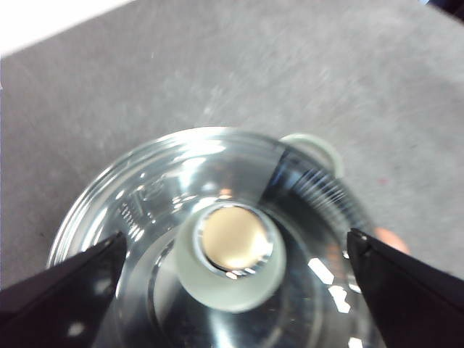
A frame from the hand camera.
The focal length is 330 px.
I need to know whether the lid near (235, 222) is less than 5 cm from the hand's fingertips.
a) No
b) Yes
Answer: a) No
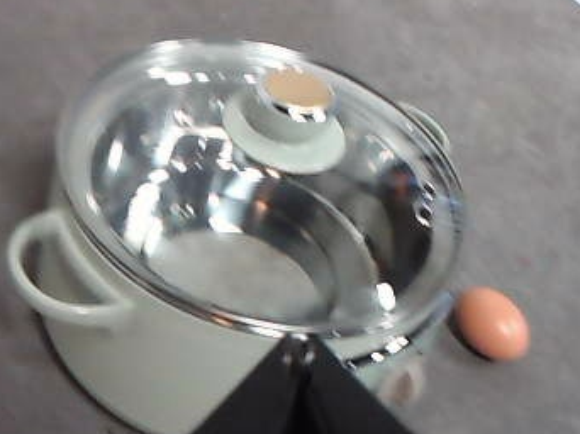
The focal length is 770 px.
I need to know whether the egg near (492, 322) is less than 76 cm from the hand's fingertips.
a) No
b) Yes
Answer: b) Yes
